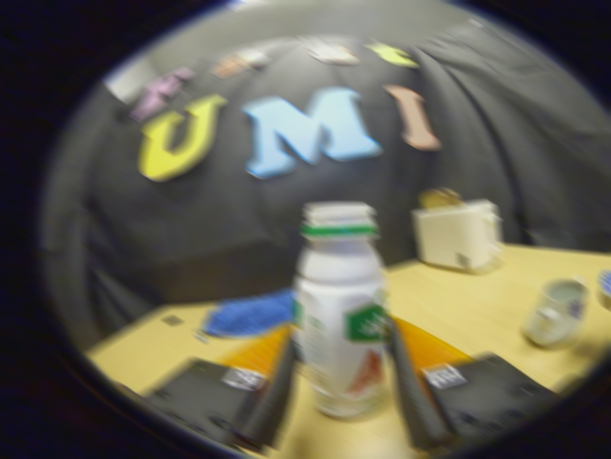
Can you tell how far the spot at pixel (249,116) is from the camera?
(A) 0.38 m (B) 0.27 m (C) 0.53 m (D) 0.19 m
(C)

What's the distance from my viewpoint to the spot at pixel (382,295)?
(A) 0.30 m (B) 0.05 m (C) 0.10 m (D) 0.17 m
(C)

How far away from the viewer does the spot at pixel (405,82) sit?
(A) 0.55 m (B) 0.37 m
(A)

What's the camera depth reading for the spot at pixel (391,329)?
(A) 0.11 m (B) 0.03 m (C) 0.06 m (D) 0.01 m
(A)

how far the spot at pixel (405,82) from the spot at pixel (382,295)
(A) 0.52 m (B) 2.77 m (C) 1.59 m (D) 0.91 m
(D)

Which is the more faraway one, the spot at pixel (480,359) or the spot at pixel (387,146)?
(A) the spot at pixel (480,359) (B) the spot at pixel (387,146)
(B)

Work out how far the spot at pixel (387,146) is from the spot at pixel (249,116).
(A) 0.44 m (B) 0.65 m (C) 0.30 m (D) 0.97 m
(A)

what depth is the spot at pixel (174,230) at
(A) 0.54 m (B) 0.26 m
(A)

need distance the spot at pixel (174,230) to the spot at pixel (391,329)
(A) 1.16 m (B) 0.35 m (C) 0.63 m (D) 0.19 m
(C)

